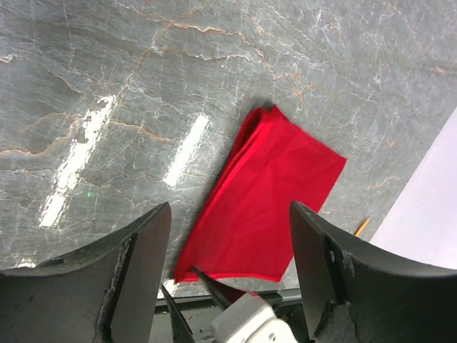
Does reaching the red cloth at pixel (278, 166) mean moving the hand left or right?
I'm going with right.
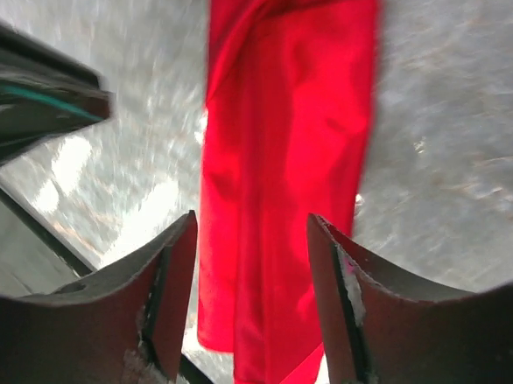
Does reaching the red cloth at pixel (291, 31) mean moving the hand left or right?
I'm going with right.
